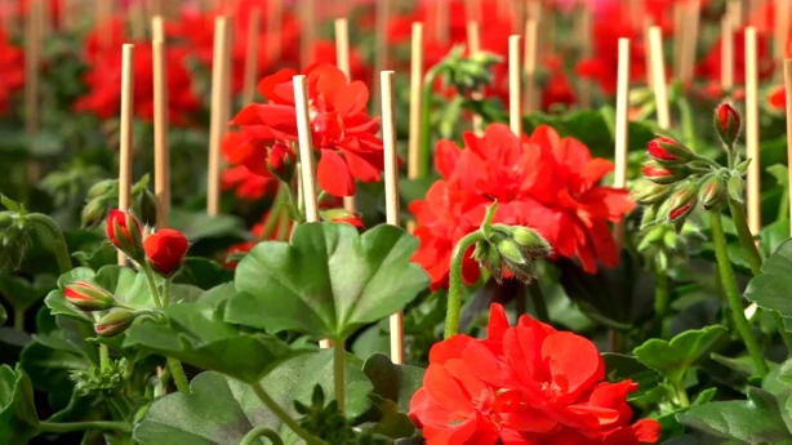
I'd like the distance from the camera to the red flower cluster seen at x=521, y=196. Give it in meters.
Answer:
Estimated at 0.945 meters.
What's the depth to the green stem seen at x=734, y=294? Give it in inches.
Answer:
I'd say 36.3 inches.
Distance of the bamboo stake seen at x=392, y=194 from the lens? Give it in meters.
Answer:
It's about 0.923 meters away.
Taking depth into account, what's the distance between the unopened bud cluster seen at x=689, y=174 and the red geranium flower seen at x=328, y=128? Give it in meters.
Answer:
Looks like 0.160 meters.
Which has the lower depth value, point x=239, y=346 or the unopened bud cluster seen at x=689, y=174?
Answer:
Point x=239, y=346 is closest.
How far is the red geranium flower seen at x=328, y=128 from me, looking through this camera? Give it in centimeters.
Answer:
Somewhere near 93.0 centimeters.
